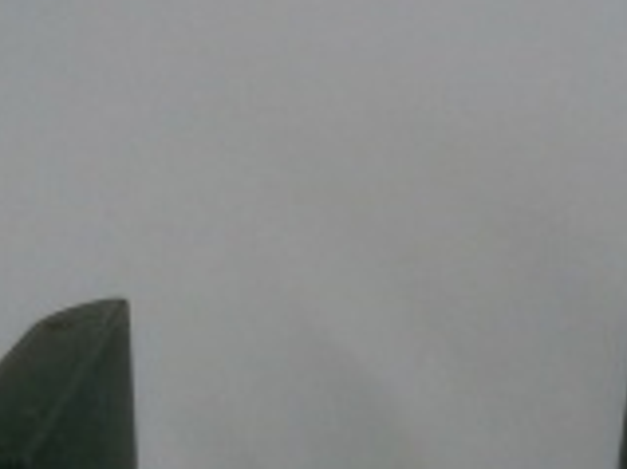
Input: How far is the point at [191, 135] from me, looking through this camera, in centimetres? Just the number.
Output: 22
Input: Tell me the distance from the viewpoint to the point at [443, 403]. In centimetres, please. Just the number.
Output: 19
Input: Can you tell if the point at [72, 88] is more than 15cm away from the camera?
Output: yes
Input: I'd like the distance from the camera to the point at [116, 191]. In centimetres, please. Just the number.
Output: 21
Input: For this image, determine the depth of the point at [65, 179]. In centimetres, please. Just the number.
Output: 21
